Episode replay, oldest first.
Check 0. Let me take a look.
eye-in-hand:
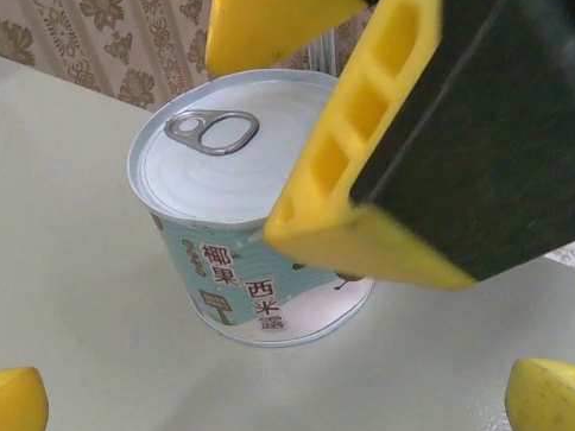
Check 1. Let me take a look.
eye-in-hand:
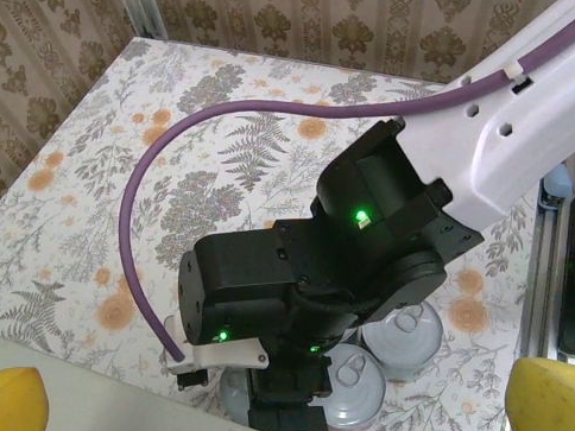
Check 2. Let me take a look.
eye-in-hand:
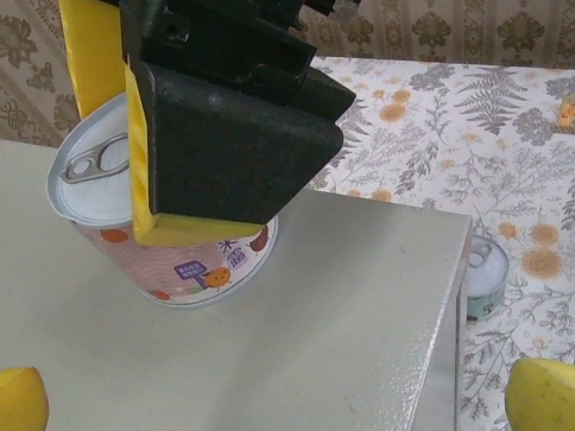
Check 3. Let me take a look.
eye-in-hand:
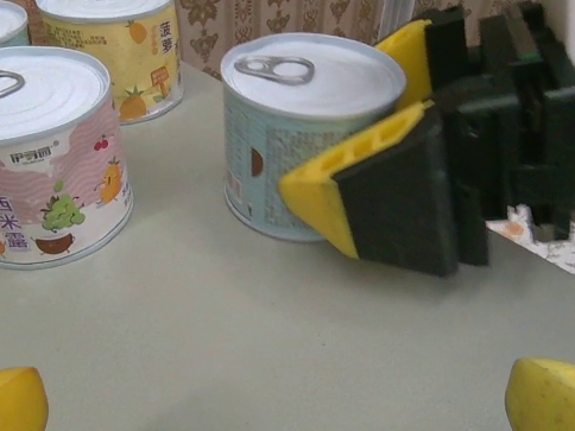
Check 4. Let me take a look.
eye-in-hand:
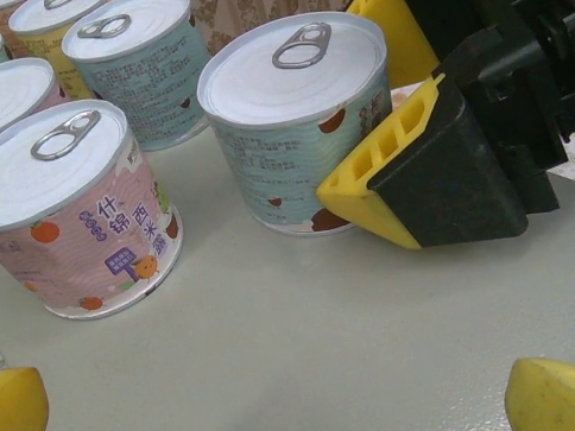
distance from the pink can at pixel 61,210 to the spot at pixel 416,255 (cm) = 13.2
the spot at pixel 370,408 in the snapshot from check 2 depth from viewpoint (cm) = 15.0
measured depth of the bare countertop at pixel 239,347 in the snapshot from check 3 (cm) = 16.3
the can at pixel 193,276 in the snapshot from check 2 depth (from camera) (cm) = 18.0
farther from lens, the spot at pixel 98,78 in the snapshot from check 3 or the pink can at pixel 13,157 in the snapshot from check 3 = spot at pixel 98,78 in the snapshot from check 3
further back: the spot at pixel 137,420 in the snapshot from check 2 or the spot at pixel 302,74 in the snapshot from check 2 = spot at pixel 137,420 in the snapshot from check 2
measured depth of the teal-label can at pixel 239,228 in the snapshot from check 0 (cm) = 11.9
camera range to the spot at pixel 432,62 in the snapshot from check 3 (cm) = 20.7
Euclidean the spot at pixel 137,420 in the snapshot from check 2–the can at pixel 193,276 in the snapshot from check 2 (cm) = 5.8
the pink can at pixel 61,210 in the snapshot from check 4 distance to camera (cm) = 15.6
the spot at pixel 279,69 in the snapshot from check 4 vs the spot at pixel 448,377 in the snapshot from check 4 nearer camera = spot at pixel 448,377 in the snapshot from check 4
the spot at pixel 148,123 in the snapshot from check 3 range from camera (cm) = 27.1
